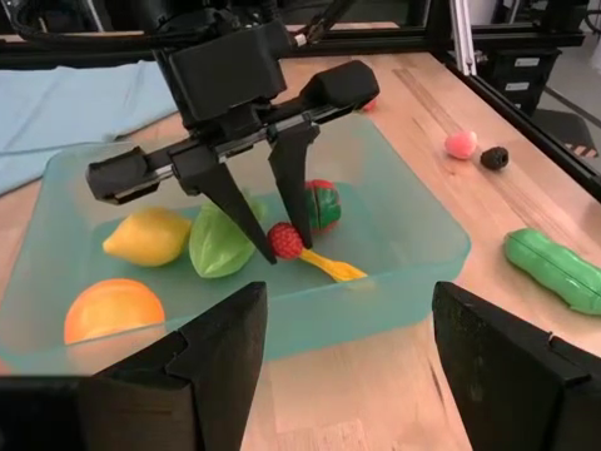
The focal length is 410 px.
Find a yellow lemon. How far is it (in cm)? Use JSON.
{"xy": [150, 234], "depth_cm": 28.3}
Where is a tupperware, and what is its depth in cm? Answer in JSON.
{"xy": [437, 238], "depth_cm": 27.8}
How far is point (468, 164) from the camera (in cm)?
42.2
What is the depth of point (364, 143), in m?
0.36
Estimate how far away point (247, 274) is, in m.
0.30
